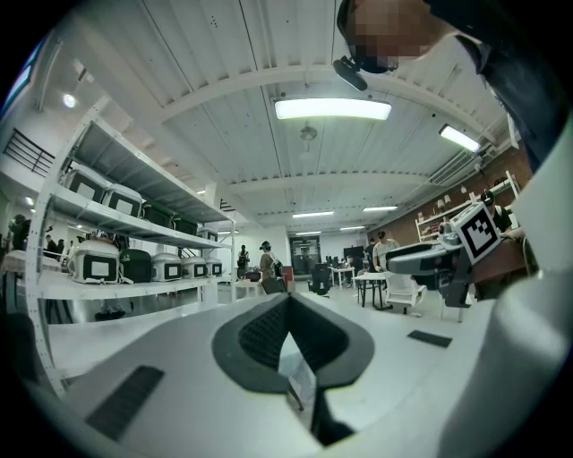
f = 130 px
- distance to the point at (292, 194) minus distance to the point at (278, 173): 0.8 m
- the point at (292, 194) → the point at (218, 115) length: 2.4 m
- camera-to-point at (222, 280) distance: 1.5 m
